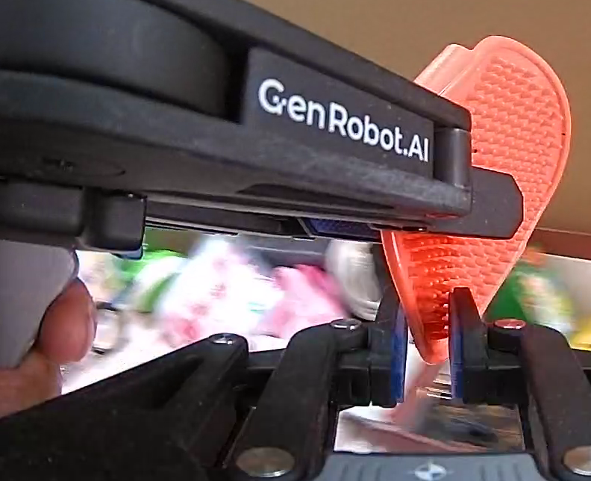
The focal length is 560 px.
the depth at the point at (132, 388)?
83 millimetres
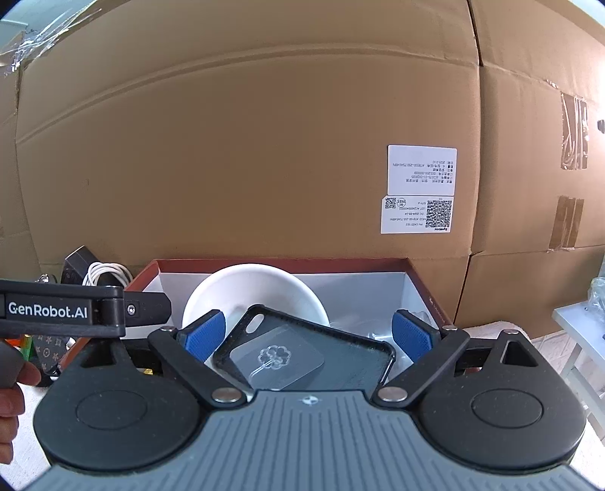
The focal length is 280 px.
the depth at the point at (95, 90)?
224 millimetres
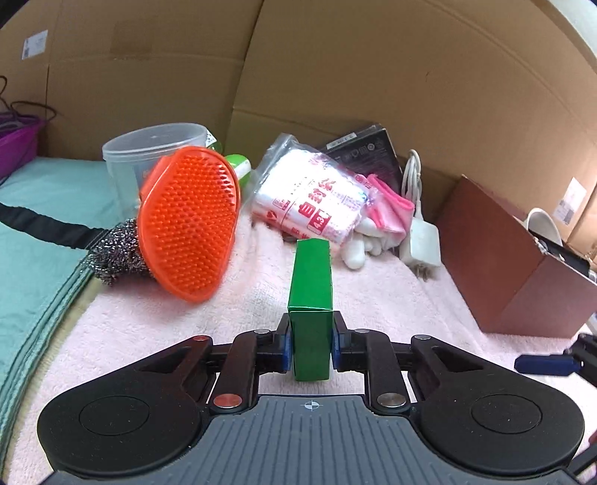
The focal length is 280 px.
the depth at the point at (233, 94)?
282 millimetres
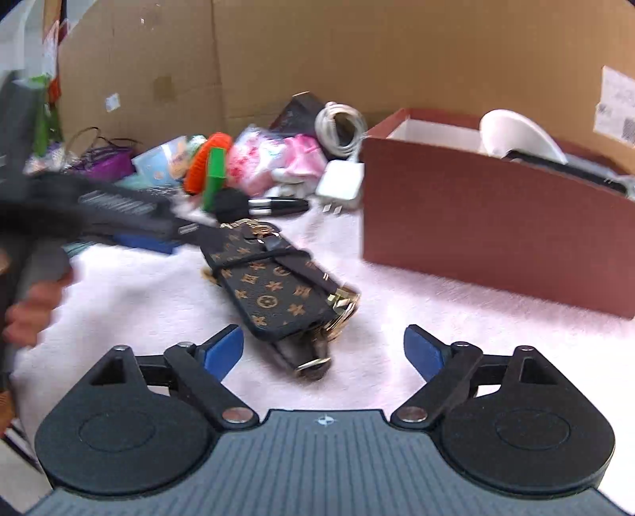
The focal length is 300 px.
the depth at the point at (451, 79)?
294 millimetres
